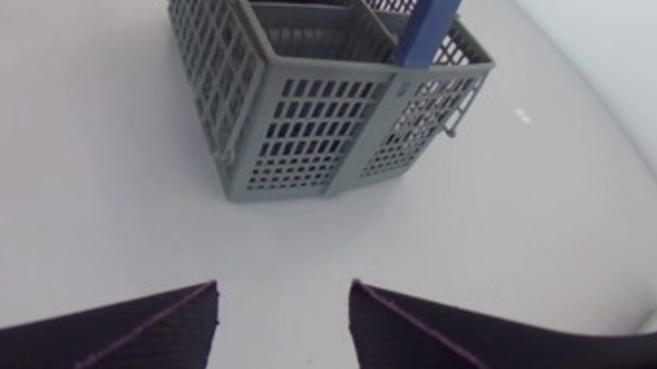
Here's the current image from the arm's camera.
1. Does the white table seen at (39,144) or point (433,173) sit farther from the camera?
Point (433,173)
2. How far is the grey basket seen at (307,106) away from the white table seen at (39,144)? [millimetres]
181 mm
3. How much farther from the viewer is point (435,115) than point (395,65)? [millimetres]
63 mm
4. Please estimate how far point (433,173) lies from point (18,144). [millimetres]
312 mm
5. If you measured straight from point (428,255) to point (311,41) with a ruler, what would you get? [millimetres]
163 mm
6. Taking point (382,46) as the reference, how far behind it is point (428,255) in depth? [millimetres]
72 mm
